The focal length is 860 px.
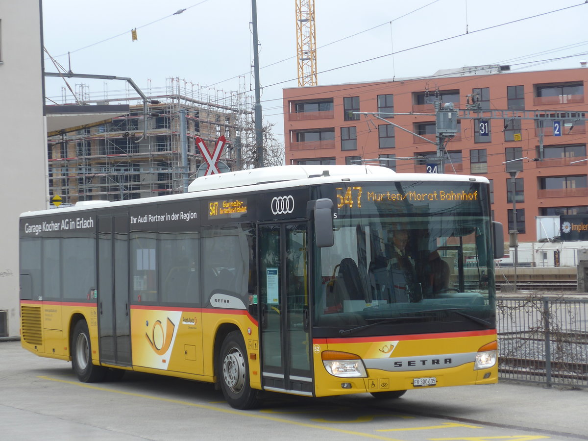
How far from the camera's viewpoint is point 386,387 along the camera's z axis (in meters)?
9.52

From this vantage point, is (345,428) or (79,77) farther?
(79,77)

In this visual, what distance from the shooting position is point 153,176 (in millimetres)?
73562

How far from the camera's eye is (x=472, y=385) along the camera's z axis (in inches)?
508

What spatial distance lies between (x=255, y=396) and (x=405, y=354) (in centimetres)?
216

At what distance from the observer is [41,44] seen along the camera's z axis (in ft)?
82.6

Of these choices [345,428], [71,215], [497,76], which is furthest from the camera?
[497,76]

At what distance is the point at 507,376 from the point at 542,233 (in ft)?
162

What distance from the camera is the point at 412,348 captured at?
31.7 feet

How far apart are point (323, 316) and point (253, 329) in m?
1.31

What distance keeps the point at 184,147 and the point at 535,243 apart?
123ft

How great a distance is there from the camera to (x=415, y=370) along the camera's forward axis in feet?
31.7

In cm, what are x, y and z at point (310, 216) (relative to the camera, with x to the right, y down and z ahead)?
(19, -5, 984)

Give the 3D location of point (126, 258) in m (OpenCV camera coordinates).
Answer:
(-2.65, 0.61, 13.61)

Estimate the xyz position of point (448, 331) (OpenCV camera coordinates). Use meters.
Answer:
(1.76, 1.27, 9.84)

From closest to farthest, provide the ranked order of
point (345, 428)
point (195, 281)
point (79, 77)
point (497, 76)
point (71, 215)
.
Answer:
point (345, 428) < point (195, 281) < point (71, 215) < point (79, 77) < point (497, 76)

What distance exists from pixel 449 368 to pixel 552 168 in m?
63.4

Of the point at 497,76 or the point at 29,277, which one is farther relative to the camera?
the point at 497,76

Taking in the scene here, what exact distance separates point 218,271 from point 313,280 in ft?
6.93

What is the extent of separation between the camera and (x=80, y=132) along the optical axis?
74.8 meters

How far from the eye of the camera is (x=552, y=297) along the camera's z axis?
12273 millimetres

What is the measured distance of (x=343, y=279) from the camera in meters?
9.59
